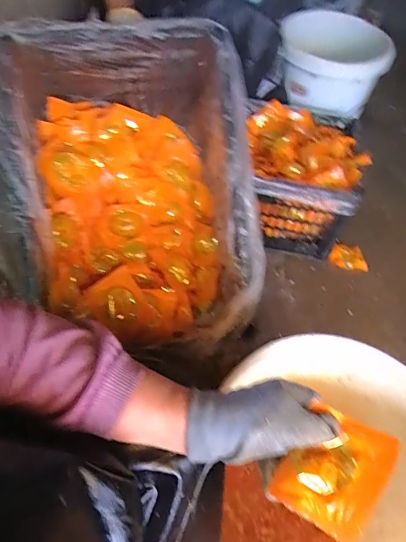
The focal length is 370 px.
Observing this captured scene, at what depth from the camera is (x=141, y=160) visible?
2.171 feet

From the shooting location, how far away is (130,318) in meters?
0.545

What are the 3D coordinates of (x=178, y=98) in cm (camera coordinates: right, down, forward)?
(-4.3, -31.1, 66.1)

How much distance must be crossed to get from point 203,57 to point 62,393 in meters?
0.508

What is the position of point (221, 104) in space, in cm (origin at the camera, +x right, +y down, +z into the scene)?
(2.6, -23.7, 52.3)

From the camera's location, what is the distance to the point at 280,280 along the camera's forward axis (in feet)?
3.205

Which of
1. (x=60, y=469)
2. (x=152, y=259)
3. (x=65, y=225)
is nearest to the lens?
(x=60, y=469)

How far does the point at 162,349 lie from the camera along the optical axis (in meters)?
0.522

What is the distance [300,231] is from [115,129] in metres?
0.543

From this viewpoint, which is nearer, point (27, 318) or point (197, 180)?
point (27, 318)

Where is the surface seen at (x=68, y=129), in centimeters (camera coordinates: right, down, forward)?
(-22.6, -23.7, 61.5)

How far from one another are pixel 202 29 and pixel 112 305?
0.407 metres

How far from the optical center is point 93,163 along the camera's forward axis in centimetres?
61.2

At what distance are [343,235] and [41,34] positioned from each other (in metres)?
0.953

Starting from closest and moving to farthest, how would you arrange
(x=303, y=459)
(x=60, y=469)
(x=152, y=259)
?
(x=60, y=469) < (x=303, y=459) < (x=152, y=259)

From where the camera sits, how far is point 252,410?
1.000 feet

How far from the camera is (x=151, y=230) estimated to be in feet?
2.176

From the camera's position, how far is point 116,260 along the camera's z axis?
633 millimetres

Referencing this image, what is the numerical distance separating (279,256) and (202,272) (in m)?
0.409

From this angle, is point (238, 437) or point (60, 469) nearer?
point (60, 469)

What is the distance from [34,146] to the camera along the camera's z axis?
1.798 feet

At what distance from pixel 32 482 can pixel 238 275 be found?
0.373 m

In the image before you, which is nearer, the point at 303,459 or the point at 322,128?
the point at 303,459
